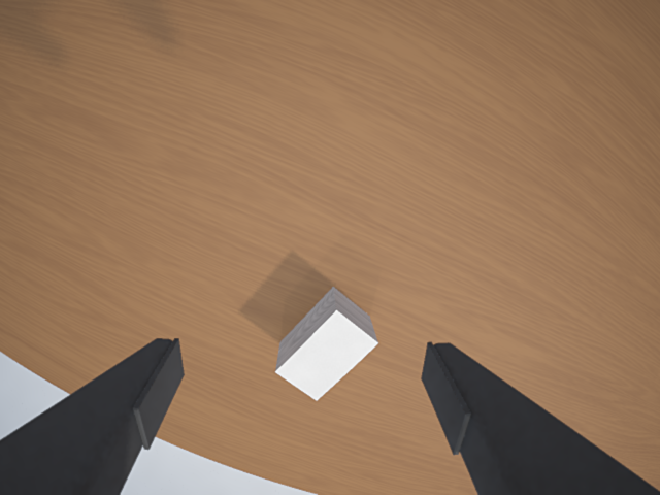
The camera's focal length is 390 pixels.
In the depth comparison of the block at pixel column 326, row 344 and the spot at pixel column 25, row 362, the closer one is the block at pixel column 326, row 344.
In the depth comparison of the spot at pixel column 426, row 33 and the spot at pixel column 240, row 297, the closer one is the spot at pixel column 426, row 33.
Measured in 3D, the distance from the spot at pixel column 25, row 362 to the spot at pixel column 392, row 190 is 319 mm.
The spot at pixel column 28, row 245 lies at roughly 225 mm from the camera.
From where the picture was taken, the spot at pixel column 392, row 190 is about 228 mm away.
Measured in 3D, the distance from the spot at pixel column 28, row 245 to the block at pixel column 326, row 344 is 221 mm.
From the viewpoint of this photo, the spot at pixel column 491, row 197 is 232 mm away.
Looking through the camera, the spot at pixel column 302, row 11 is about 198 mm away.
